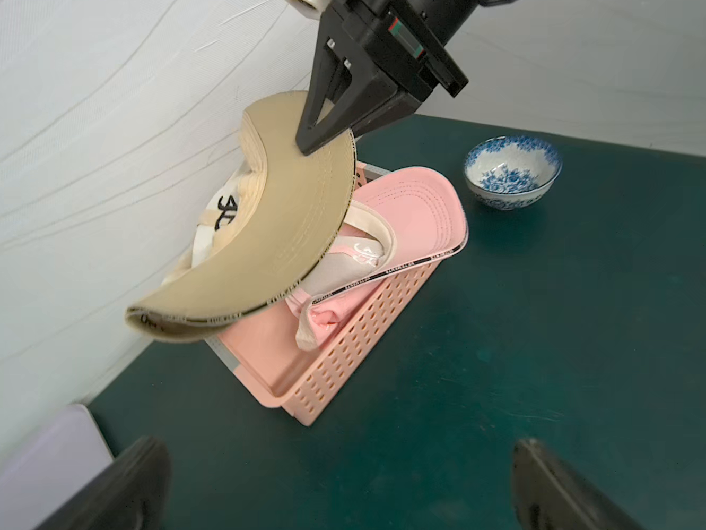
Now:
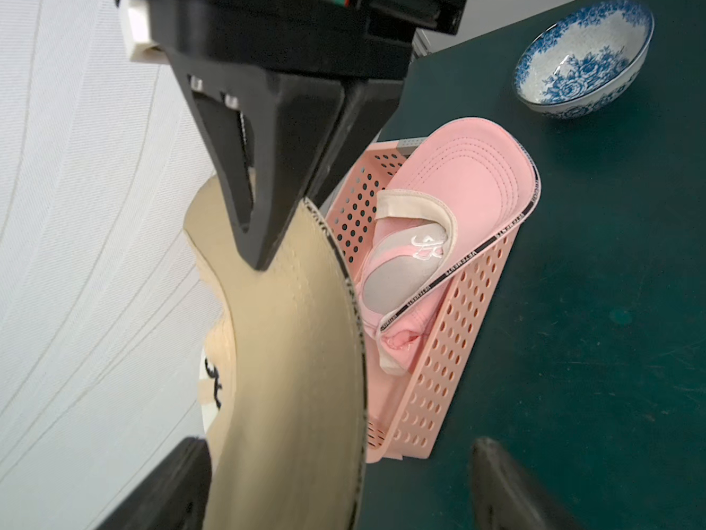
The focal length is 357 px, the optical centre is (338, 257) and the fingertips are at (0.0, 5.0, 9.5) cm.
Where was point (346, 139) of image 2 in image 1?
[385, 112]
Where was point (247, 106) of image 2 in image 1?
[355, 71]
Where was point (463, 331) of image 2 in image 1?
[372, 331]
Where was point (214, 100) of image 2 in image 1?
[335, 57]
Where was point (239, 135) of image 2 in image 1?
[331, 78]
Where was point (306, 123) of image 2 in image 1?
[375, 94]
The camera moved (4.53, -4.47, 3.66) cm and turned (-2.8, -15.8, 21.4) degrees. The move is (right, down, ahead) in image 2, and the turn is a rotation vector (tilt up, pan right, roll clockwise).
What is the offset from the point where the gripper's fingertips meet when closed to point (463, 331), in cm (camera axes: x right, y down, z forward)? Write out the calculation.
In image 1: (372, 331)
Lens distortion: small
With the camera's turn undone = (372, 331) rotated by (2.8, 15.8, -21.4) degrees = (498, 280)
Disparity in y = 280 - 331 = -51 px
Pixels from centre = 280 - 257 = 23 px
Depth = (focal length * move down - pixels from centre * move ahead) / disparity = (357 * (-4.47) - 23 * 3.66) / (-51) = (-1595.79 - 84.18) / (-51) = -1679.97 / (-51) = 32.9 cm
Right of the camera ~ 11.6 cm
Down from the camera ~ 6.4 cm
From the fingertips = (right, down, depth) - fingertips = (11.6, 6.4, 32.9) - (0.0, 5.0, 9.5) = (11.6, 1.4, 23.4) cm
Would the fingertips close on that exact spot? no
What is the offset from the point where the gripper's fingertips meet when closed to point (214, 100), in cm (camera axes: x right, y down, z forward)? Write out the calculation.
In image 1: (335, 57)
Lens distortion: small
With the camera's turn undone = (335, 57) rotated by (2.8, 15.8, -21.4) degrees = (354, 29)
Disparity in x = 354 - 214 = 140 px
Pixels from centre = 354 - 338 = 16 px
Depth = (focal length * move right - pixels from centre * move ahead) / disparity = (357 * 4.53 - 16 * 3.66) / 140 = (1617.21 - 58.56) / 140 = 1558.65 / 140 = 11.1 cm
Right of the camera ~ -3.8 cm
Down from the camera ~ -4.6 cm
From the fingertips = (right, down, depth) - fingertips = (-3.8, -4.6, 11.1) - (0.0, 5.0, 9.5) = (-3.8, -9.6, 1.6) cm
Would the fingertips close on that exact spot? no
